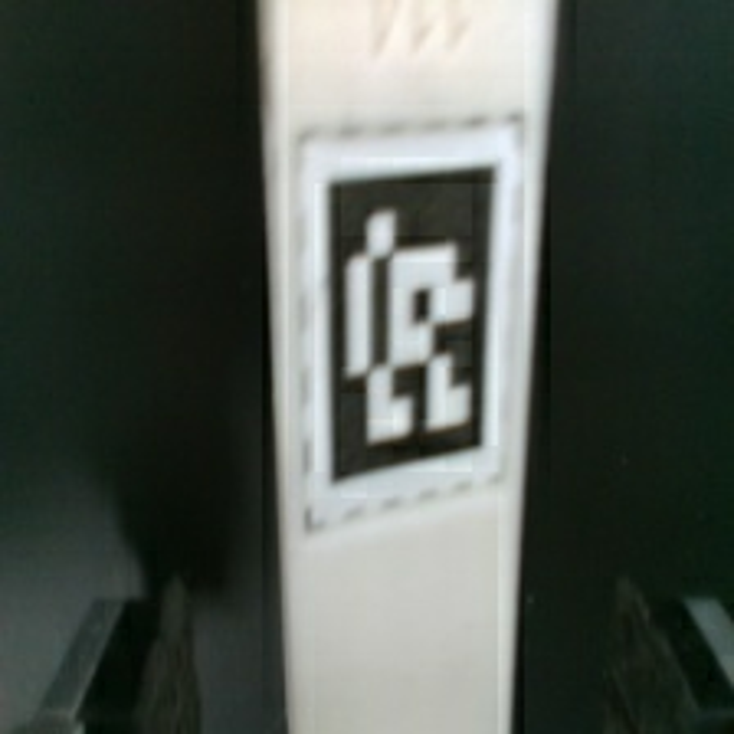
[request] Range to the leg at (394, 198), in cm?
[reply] Close to 5.7 cm.
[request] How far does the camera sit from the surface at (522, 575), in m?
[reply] 0.108 m or so.
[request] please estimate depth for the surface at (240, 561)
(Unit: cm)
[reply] Around 9.3 cm.
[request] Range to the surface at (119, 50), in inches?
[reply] It's 2.9 in away.
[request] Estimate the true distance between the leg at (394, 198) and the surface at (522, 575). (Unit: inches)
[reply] roughly 2.7 in
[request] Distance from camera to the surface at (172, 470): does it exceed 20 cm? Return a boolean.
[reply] false
